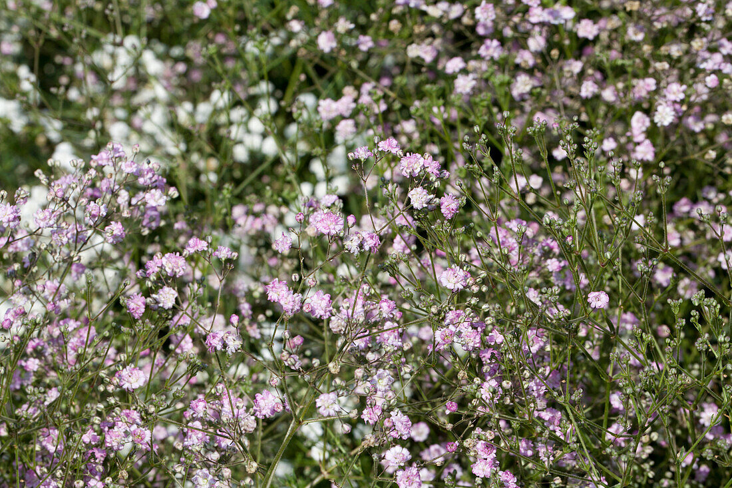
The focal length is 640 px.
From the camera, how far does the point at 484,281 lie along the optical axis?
2547 millimetres

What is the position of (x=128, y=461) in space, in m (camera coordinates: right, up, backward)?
(-0.77, -0.70, -2.07)

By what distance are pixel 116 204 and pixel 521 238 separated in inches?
63.3

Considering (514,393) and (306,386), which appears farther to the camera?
(306,386)

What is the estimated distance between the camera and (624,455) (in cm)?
214

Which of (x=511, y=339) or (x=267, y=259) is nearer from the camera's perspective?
(x=511, y=339)

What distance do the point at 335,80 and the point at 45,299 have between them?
68.9 inches

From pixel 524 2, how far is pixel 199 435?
2.30m

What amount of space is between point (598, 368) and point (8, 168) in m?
3.70

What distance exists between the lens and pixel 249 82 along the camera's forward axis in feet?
11.7

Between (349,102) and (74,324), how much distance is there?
62.5 inches

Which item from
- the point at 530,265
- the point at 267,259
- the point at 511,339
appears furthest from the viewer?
the point at 267,259

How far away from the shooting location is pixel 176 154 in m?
3.81

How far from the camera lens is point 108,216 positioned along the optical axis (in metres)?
2.46

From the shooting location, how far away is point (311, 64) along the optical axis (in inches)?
130

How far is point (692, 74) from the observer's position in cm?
312

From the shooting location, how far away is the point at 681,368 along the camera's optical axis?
6.03ft

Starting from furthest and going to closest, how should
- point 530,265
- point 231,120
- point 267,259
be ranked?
point 231,120, point 267,259, point 530,265

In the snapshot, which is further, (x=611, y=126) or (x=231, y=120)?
(x=231, y=120)

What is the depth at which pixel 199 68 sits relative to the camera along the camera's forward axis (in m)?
4.12

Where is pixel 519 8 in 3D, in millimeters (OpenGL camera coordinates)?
(730, 1122, -3051)

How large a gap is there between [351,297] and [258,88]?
167 centimetres

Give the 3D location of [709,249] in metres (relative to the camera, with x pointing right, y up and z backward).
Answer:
(1.53, -0.02, -2.87)
